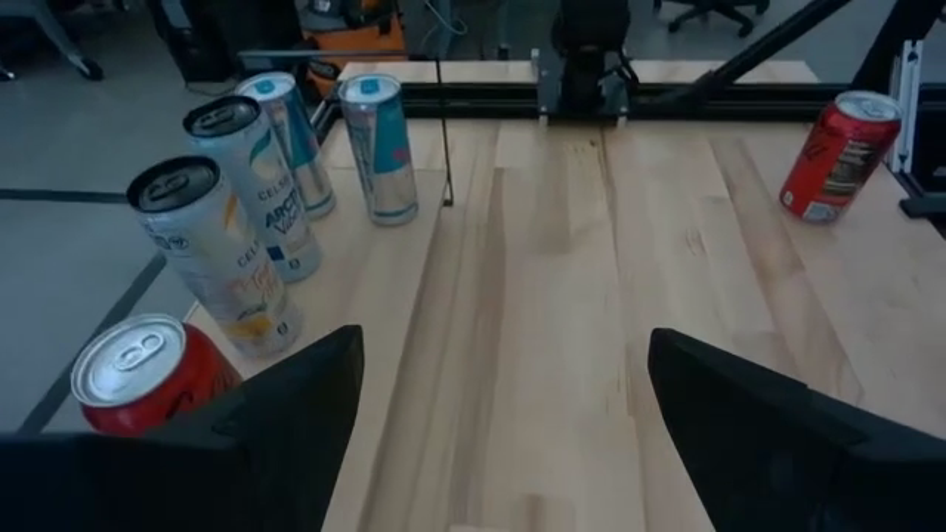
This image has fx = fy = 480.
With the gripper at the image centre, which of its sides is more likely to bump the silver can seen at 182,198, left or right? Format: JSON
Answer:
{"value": "left"}
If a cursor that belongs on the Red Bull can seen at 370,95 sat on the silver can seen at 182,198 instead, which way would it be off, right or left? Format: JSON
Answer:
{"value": "left"}
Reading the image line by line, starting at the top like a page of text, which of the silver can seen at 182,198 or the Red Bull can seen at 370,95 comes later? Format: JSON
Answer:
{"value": "the silver can"}
